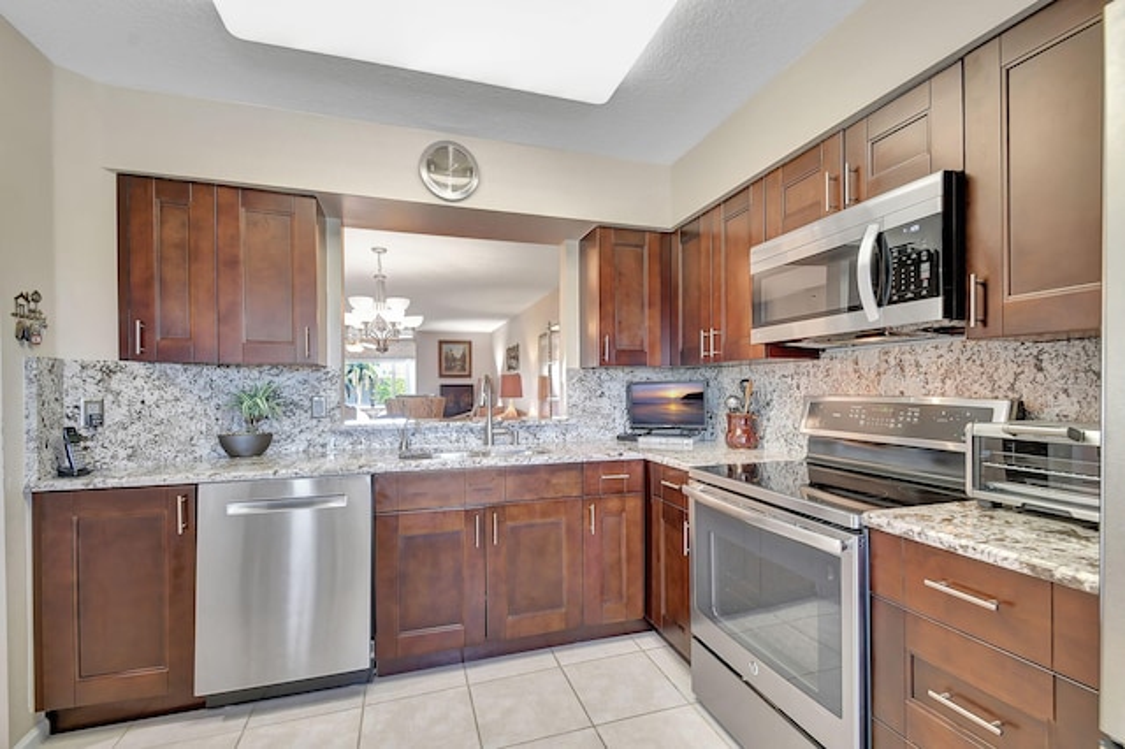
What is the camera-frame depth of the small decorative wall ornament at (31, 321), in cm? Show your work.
Opposite edges: (24, 291), (34, 346)
Actual size across the view ≈ 20.3 cm
Size in the image = √((34 − 24)² + (346 − 291)²) = 56 px
Focal length ≈ 520 px
Depth = focal length × actual size ÷ size in the image = 520 × 20.3 ÷ 56 = 188.5 cm
